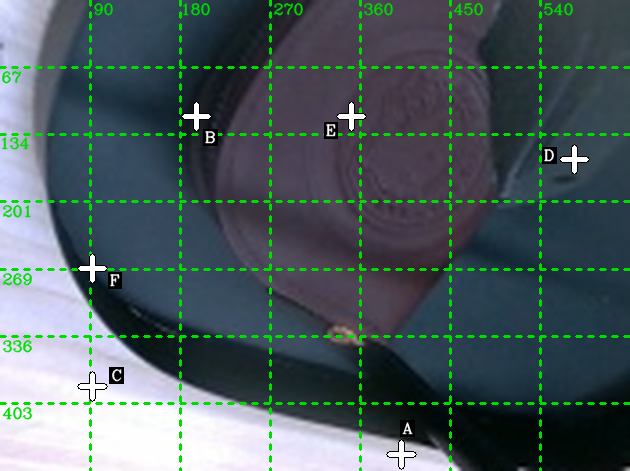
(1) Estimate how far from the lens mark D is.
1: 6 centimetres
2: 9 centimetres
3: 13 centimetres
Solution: 2
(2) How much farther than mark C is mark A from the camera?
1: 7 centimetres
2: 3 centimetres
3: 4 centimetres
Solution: 1
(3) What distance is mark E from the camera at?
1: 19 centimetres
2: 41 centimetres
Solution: 1
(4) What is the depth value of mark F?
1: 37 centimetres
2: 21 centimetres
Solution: 2
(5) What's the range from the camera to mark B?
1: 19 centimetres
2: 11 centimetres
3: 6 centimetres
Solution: 1
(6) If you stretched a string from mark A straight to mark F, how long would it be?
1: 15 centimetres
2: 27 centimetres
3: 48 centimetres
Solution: 1
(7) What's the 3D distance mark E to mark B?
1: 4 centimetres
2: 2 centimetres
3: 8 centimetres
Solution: 1
